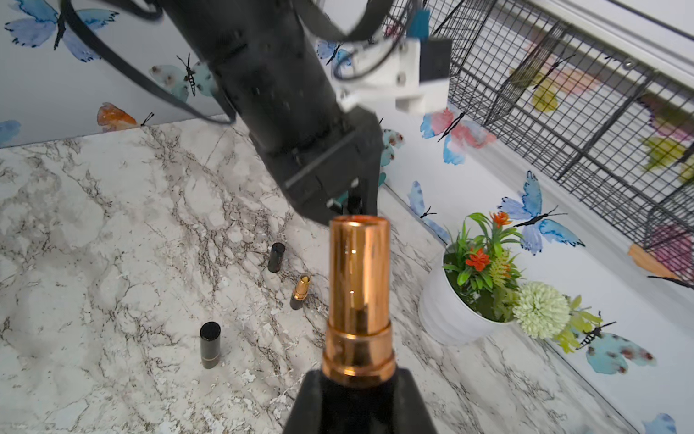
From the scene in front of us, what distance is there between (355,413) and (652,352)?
2.115 ft

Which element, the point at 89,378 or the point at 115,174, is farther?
the point at 115,174

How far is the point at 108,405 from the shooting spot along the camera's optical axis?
12.40 inches

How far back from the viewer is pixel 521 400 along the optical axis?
471mm

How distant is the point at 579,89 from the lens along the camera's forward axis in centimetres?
43.4

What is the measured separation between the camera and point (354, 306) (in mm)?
75

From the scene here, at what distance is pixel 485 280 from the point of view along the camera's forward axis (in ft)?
1.271

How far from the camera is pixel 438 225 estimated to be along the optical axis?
26.61 inches

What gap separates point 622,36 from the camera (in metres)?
0.382

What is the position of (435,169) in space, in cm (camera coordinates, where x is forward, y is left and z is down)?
(64.4, -18.5, -9.3)

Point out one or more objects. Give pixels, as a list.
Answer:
- lipstick (358,285)

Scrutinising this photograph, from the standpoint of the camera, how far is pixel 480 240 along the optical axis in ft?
1.318

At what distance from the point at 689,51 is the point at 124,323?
0.719 meters

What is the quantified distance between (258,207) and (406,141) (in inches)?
13.43

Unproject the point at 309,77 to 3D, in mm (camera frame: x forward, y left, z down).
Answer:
(152, 18, -64)

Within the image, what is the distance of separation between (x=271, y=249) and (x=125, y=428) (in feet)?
0.772
